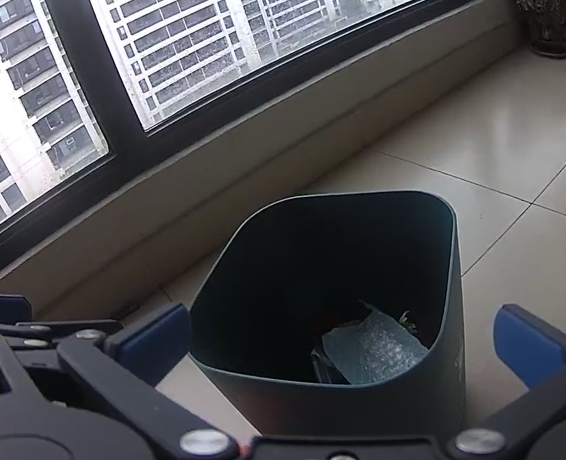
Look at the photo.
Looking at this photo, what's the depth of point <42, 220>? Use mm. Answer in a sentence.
Point <42, 220> sits about 846 mm away.

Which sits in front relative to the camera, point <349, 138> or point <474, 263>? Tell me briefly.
Going with point <474, 263>.

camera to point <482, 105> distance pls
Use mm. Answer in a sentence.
Point <482, 105> sits about 1098 mm away.

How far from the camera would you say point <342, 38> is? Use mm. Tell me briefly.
1080 mm, roughly.

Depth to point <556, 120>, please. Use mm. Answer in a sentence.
The camera is 934 mm from point <556, 120>.

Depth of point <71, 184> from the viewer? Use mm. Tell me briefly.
858 mm, roughly.

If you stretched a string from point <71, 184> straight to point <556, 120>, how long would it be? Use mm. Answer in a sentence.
The distance is about 1067 mm.

